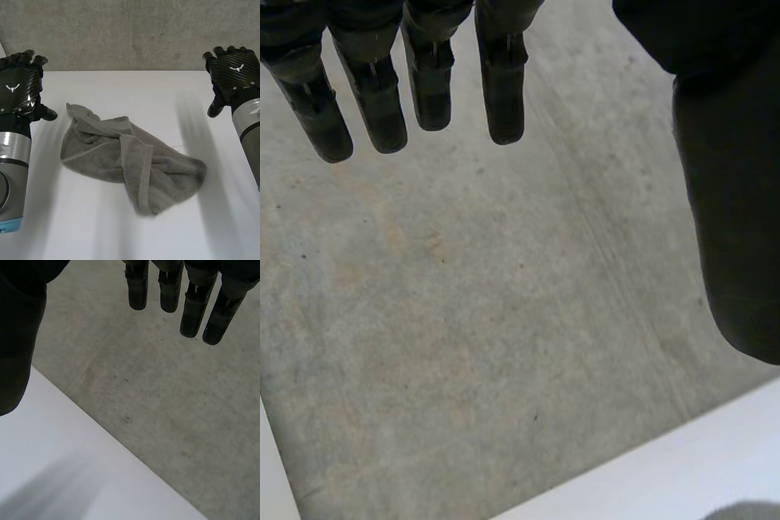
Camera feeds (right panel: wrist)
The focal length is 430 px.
<question>How far is the point at (596, 499) beyond the point at (703, 489) as seen from the camera?</question>
<answer>The gap is 7.8 cm.</answer>
<question>Is the point at (690, 427) at less than 100 cm from the camera? Write 1 for yes and 0 for no.</question>
<answer>1</answer>
<question>Does the gap between the lens and the point at (505, 459) exceed 100 cm? Write 1 for yes and 0 for no.</question>
<answer>0</answer>
